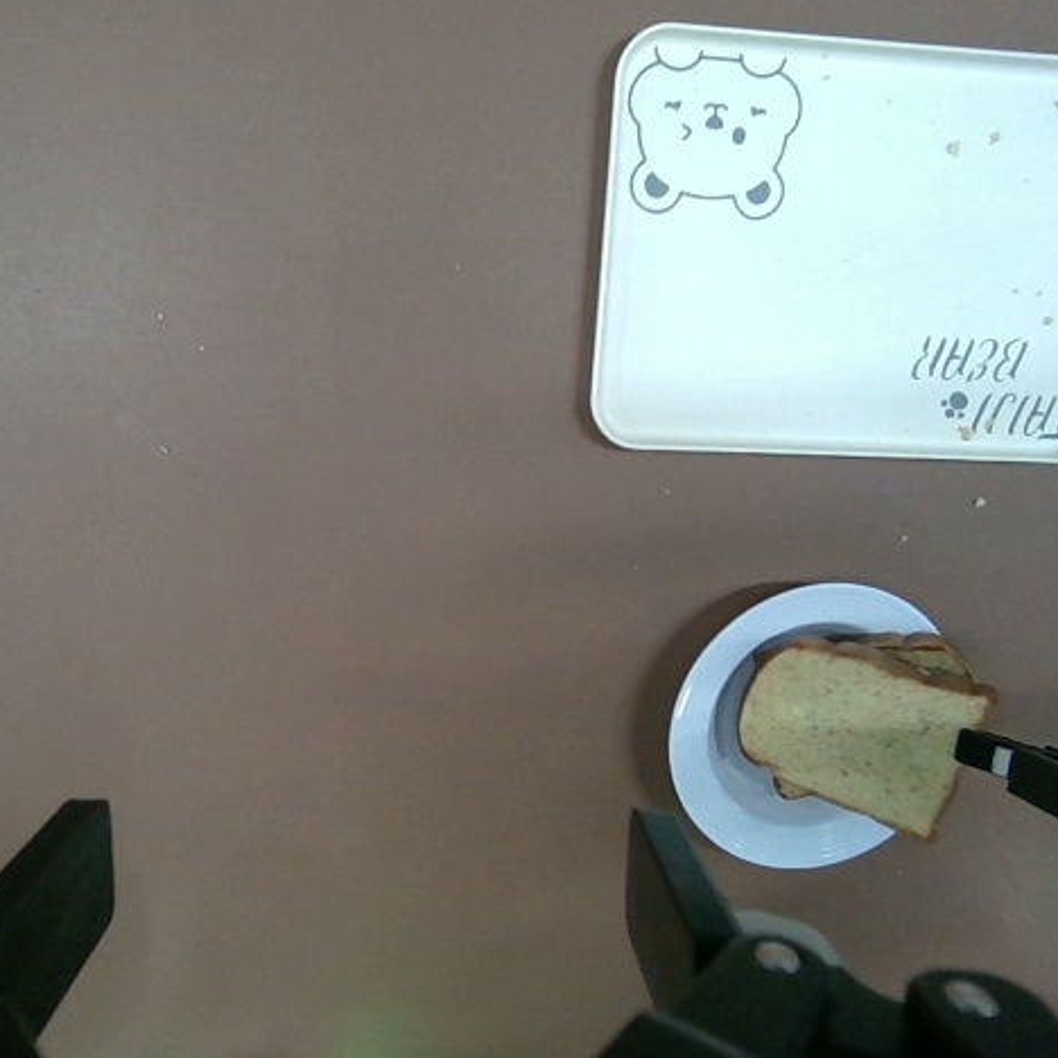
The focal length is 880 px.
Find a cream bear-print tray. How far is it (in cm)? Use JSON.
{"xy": [869, 254], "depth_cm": 59.1}
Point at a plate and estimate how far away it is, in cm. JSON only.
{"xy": [729, 796], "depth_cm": 64.4}
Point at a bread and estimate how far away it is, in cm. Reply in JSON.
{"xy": [844, 720], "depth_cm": 59.4}
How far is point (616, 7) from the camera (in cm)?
54.7
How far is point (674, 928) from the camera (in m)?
0.119
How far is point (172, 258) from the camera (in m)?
0.554
